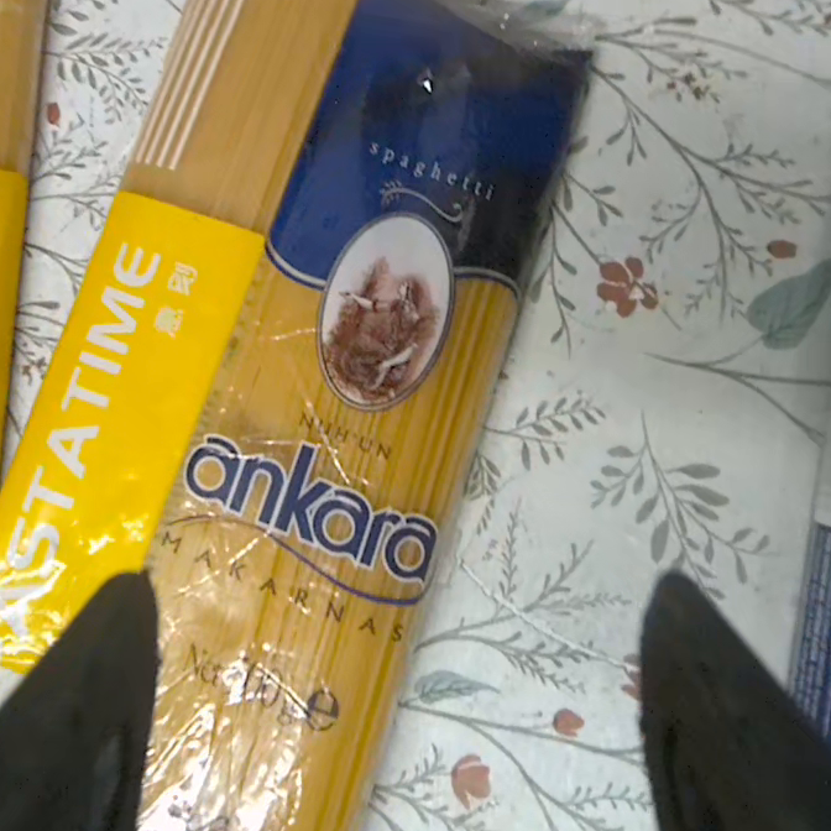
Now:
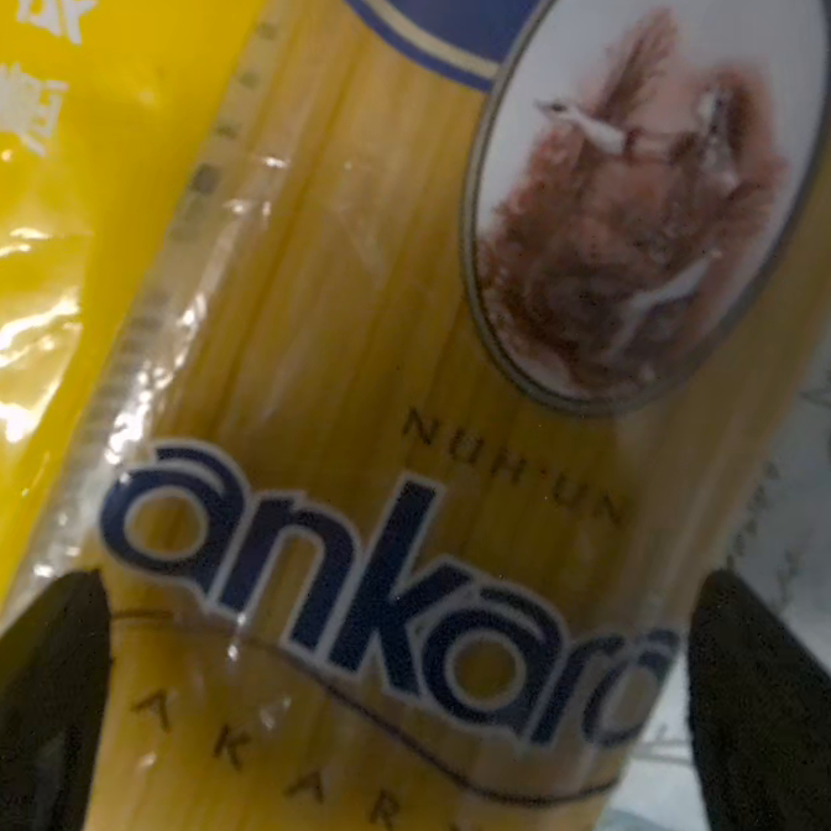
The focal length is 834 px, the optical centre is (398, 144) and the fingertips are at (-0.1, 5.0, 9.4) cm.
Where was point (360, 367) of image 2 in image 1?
[285, 401]
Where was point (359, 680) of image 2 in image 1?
[288, 535]
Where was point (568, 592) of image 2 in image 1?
[370, 490]
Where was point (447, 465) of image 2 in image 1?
[317, 436]
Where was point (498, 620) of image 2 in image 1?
[343, 504]
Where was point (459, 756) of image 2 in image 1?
[331, 568]
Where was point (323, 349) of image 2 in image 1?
[271, 396]
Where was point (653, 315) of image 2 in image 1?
[391, 370]
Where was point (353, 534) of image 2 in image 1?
[282, 471]
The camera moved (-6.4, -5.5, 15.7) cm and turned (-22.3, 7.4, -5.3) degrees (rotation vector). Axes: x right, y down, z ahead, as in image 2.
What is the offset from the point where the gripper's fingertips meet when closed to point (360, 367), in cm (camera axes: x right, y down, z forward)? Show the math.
Same point in image 1: (285, 401)
Lens distortion: small, but non-square pixels can throw off triangulation
Estimated depth ≈ 9.1 cm
Right of the camera = (x − centre x) × depth / focal length = (360 − 398) × 9.1 / 834 = -0.4 cm
Down from the camera = (y − centre y) × depth / focal length = (367 − 144) × 9.1 / 834 = 2.4 cm
From the fingertips = (right, down, depth) − fingertips = (-0.4, 2.4, 9.1) − (-0.1, 5.0, 9.4) = (-0.3, -2.6, -0.3) cm
Between the fingers? no
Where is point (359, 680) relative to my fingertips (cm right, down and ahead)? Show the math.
Same point in image 1: (288, 535)
Lens distortion: small
Without the rotation = (288, 535) rotated by (22.3, -7.4, 5.3) degrees = (171, 175)
Parallax in y = 175 − 680 = -505 px
Pixels from centre = 175 − 144 = 31 px
Depth = (focal length × move down − pixels from centre × move ahead) / parallax = (834 × (-5.5) − 31 × 15.7) / (-505) = (-4587 − 486.7) / (-505) = -5073.7 / (-505) = 10.0 cm
Right of the camera ≈ -0.5 cm
Down from the camera ≈ 6.0 cm
From the fingertips = (right, down, depth) − fingertips = (-0.5, 6.0, 10.0) − (-0.1, 5.0, 9.4) = (-0.4, 1.0, 0.6) cm
Between the fingers? maybe
